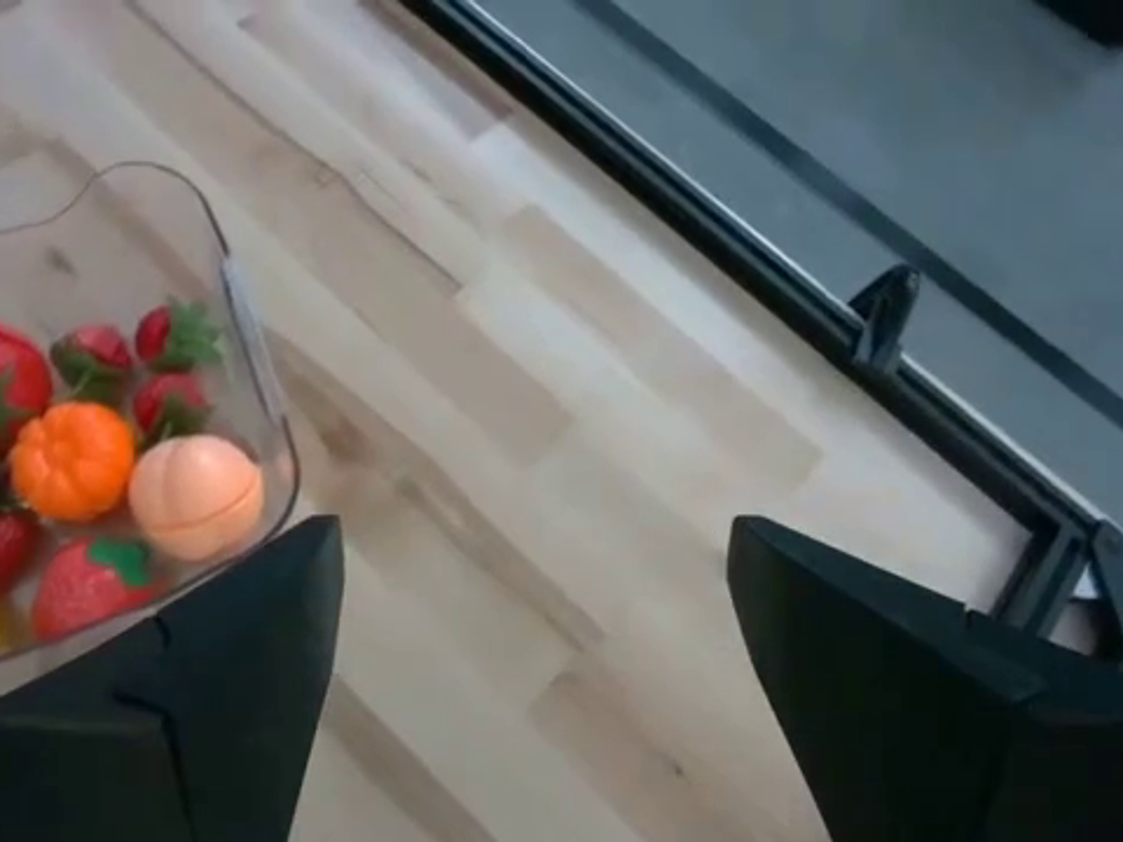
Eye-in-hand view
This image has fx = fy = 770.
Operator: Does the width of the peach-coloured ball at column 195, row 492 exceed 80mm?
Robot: No.
